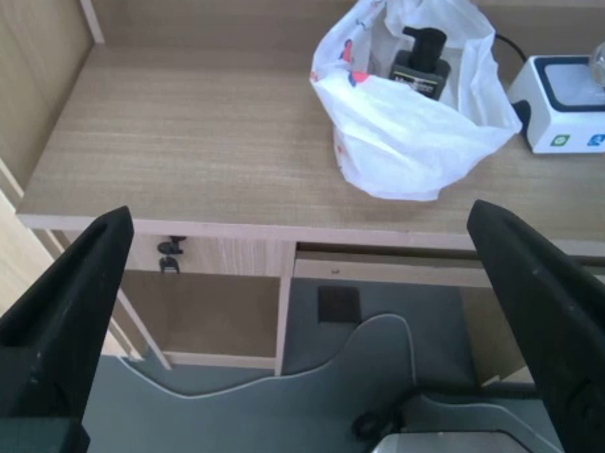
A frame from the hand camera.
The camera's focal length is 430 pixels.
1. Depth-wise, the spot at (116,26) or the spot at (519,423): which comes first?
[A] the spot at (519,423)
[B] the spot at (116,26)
B
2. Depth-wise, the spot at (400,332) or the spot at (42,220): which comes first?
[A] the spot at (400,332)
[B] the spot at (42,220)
B
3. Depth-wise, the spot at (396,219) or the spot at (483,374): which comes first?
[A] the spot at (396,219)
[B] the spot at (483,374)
A
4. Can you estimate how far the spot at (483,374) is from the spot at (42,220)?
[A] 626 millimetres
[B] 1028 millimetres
B
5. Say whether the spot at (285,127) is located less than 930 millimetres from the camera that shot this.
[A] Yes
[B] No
A
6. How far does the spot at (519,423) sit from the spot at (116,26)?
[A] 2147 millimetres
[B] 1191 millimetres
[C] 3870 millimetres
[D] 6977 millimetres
B
